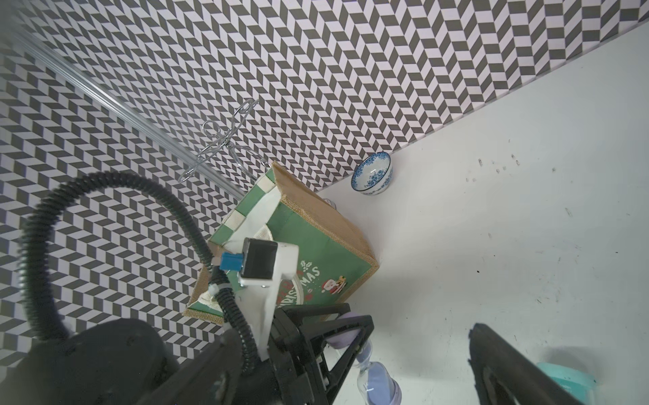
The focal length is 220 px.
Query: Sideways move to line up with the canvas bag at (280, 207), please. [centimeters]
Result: Left by 9.4 cm
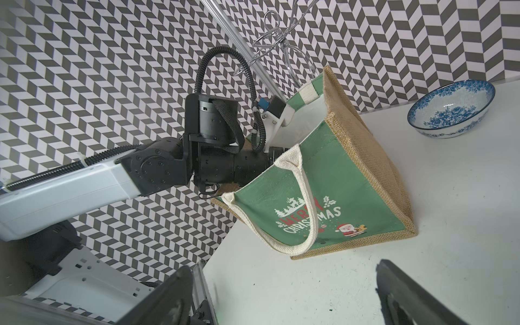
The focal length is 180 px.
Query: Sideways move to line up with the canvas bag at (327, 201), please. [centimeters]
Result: Right by 7.9 cm
